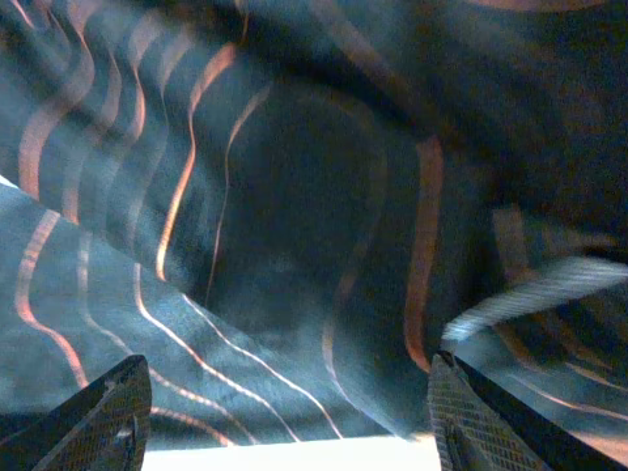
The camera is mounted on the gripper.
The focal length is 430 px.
What's the z-distance of the spot at pixel [531, 289] from the camera (centimeters)?
11.1 cm.
What is the direct line distance between the spot at pixel [531, 289] and the spot at pixel [568, 164] (centimeters)?
Straight line: 3.2 cm.
What distance is there between the spot at pixel [155, 393] and the spot at pixel [318, 106] (centimeters)?
Estimated: 10.4 cm.
Where along the depth axis is the spot at pixel [318, 106], counting from the camera (centimeters)?
11.1 cm, roughly.
Tell me the distance between the camera and the spot at pixel [155, 393]. [centimeters]
It's about 13.7 cm away.
The spot at pixel [568, 336] from the spot at pixel [73, 24], distance (centimeters)?
Around 15.7 cm.
